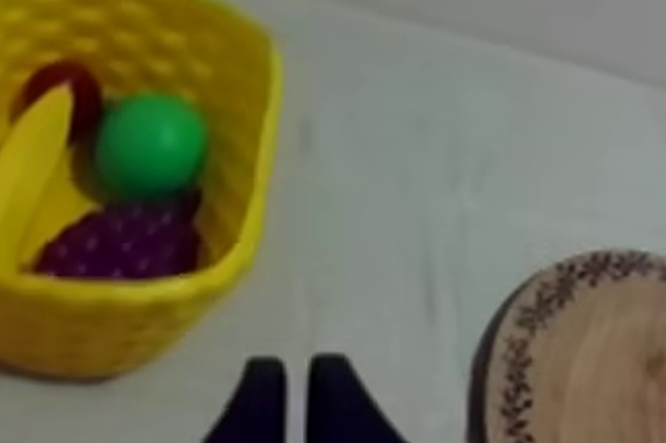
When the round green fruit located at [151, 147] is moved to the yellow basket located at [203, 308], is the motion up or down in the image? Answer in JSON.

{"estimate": "down"}

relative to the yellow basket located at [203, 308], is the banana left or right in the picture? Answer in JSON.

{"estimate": "left"}

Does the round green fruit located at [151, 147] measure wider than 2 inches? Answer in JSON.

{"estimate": true}

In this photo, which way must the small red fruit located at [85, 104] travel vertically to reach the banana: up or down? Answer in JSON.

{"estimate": "down"}

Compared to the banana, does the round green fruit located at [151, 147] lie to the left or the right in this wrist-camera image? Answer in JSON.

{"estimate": "right"}

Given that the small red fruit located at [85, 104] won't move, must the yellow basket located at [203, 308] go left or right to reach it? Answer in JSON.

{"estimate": "left"}

